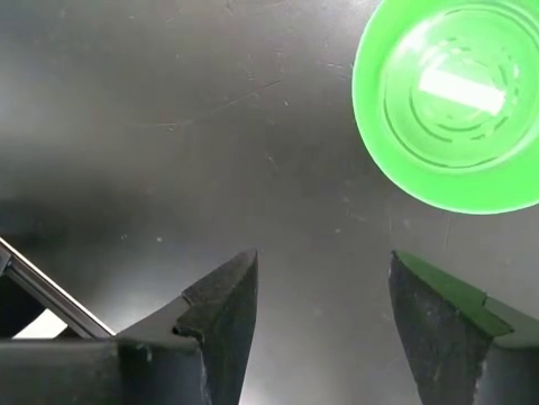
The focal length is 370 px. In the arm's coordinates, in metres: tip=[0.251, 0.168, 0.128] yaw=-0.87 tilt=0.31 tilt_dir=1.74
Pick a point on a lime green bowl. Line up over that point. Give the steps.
Lime green bowl: pixel (499, 80)
Going straight down, the gripper lands at: (356, 191)
Gap right in the picture ≈ 0.077 m
Gap up in the picture ≈ 0.066 m
Picture right, in the arm's axes = (cos(yaw), sin(yaw)) = (cos(-0.87), sin(-0.87)) = (0.645, -0.764)
Picture up, in the arm's axes = (-sin(yaw), cos(yaw)) = (0.764, 0.645)
Move = gap right × picture right + gap up × picture up = 0.077 × (0.645, -0.764) + 0.066 × (0.764, 0.645) = (0.100, -0.016) m
Goal = tip + move = (0.251, 0.168) + (0.100, -0.016) = (0.351, 0.152) m
Distance to move = √(0.100² + (-0.016)²) = 0.101 m
Lined up to begin with (within 0.02 m)? 0.101 ≥ 0.02, so no
